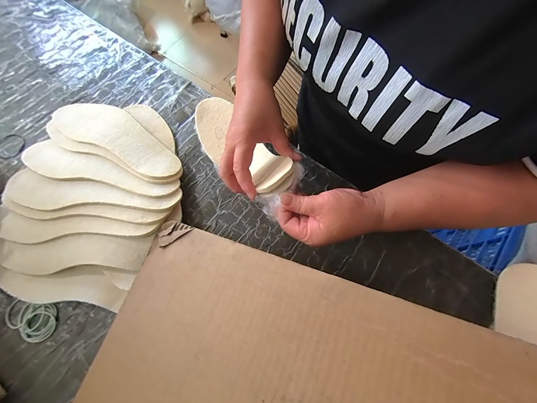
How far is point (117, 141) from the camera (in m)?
0.404
